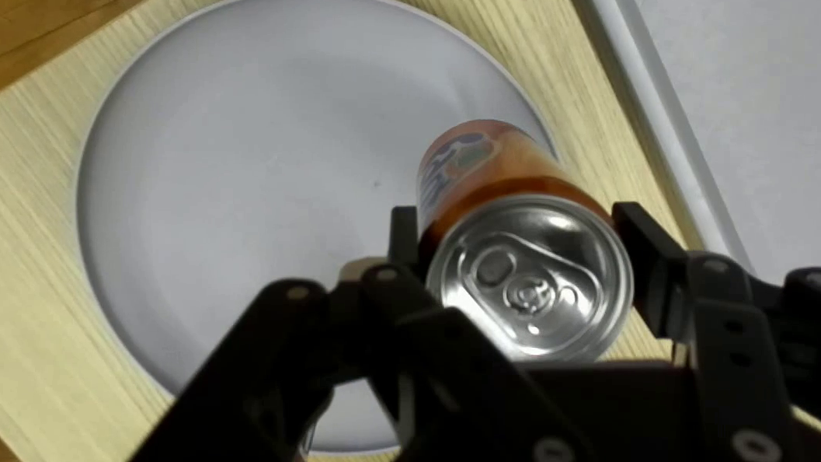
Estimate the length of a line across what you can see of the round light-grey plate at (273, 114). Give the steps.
Real size: about 23.8 cm
Edges: (86, 268), (451, 27)
Apparent size = sqrt((451 - 86)^2 + (268 - 27)^2) = 437 px
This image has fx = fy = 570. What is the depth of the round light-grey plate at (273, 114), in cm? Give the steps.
Distance from the camera = focal length * real size / apparent size = 570 * 23.8 / 437 = 31.0 cm
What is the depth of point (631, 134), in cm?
29.3
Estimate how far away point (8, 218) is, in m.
0.32
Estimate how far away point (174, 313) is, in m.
0.33
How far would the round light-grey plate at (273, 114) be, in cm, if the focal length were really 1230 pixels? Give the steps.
Distance from the camera = focal length * real size / apparent size = 1230 * 23.8 / 437 = 67.0 cm
